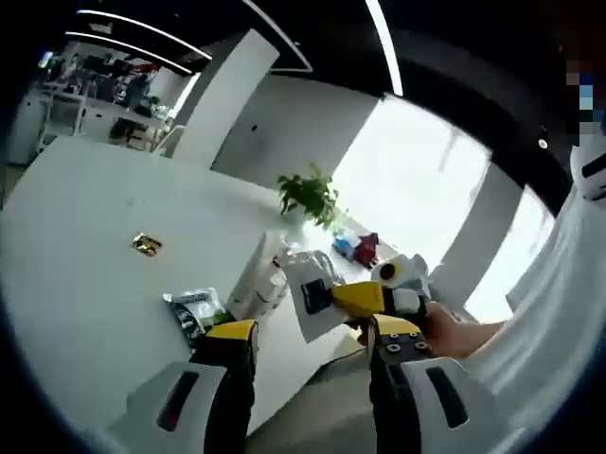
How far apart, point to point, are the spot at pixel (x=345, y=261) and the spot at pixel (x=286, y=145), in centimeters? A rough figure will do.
Approx. 241cm
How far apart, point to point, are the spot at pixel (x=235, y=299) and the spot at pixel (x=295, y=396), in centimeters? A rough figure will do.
Approx. 21cm
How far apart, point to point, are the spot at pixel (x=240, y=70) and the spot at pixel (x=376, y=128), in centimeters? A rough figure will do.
Approx. 212cm
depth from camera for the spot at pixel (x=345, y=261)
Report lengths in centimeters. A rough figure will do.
Approx. 109cm
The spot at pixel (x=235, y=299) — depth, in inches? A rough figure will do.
Approx. 13in
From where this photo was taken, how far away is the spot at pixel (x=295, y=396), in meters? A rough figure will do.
Approx. 0.24m
